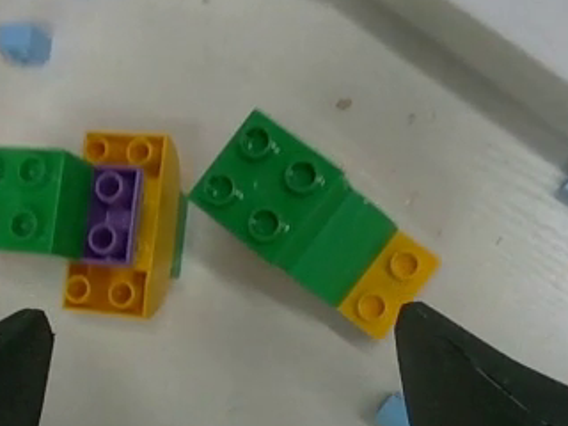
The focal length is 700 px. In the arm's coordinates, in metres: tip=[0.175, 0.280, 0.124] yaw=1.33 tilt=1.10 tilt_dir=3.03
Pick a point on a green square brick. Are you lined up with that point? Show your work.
Green square brick: pixel (355, 235)
Going straight down, the gripper lands at: (304, 343)
Error right in the image ≈ 0.024 m
Error up in the image ≈ 0.029 m
Image right, in the arm's axes = (cos(yaw), sin(yaw)) = (cos(1.33), sin(1.33)) = (0.238, 0.971)
Image up, in the arm's axes = (-sin(yaw), cos(yaw)) = (-0.971, 0.238)
Move = error right × image right + error up × image up = 0.024 × (0.238, 0.971) + 0.029 × (-0.971, 0.238) = (-0.022, 0.030) m
Goal = tip + move = (0.175, 0.280) + (-0.022, 0.030) = (0.153, 0.310) m
Length of the move = √((-0.022)² + 0.030²) = 0.037 m
Lined up (within 0.02 m)? 0.037 ≥ 0.02, so no
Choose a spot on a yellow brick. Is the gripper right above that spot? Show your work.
Yellow brick: pixel (403, 265)
Going straight down, the gripper lands at: (304, 343)
Error right in the image ≈ 0.036 m
Error up in the image ≈ 0.021 m
Image right, in the arm's axes = (cos(yaw), sin(yaw)) = (cos(1.33), sin(1.33)) = (0.238, 0.971)
Image up, in the arm's axes = (-sin(yaw), cos(yaw)) = (-0.971, 0.238)
Move = error right × image right + error up × image up = 0.036 × (0.238, 0.971) + 0.021 × (-0.971, 0.238) = (-0.012, 0.040) m
Goal = tip + move = (0.175, 0.280) + (-0.012, 0.040) = (0.163, 0.320) m
Length of the move = √((-0.012)² + 0.040²) = 0.042 m
Lined up (within 0.02 m)? 0.042 ≥ 0.02, so no
